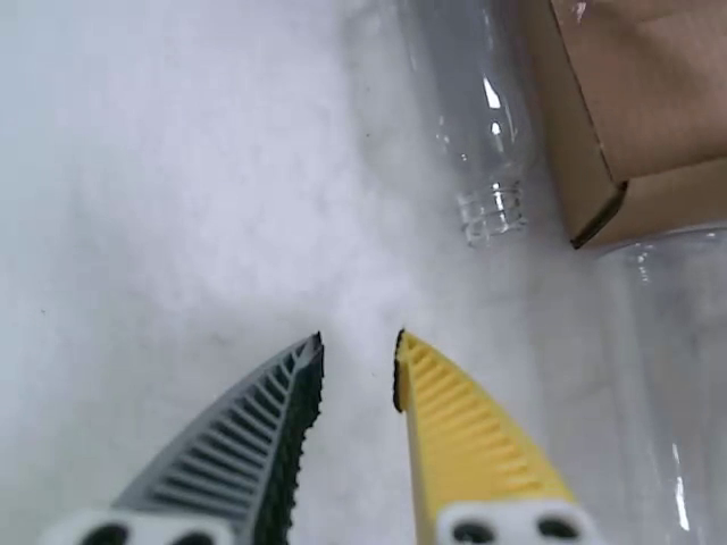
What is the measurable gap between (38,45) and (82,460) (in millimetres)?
193

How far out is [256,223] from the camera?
199 millimetres

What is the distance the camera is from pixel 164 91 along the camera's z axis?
0.223m

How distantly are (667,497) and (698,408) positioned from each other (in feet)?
0.093

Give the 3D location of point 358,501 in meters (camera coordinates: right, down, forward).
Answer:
(-0.002, 0.074, 0.167)

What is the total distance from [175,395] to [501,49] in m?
0.178

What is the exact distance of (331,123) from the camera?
20.3cm

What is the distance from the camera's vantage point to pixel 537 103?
18.5cm

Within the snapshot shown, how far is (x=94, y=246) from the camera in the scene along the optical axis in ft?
0.689

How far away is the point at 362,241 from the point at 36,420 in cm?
14.2

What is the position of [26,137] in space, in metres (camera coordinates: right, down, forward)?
(-0.153, -0.061, 0.231)

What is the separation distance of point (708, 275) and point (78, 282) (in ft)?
0.750

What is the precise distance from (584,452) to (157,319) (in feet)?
0.512

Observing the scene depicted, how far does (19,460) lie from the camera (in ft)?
0.633

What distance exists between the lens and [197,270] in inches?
7.81

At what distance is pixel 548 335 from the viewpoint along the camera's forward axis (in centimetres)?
16.8

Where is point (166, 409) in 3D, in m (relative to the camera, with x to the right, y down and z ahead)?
(-0.073, 0.049, 0.187)

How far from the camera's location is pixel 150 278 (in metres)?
0.201
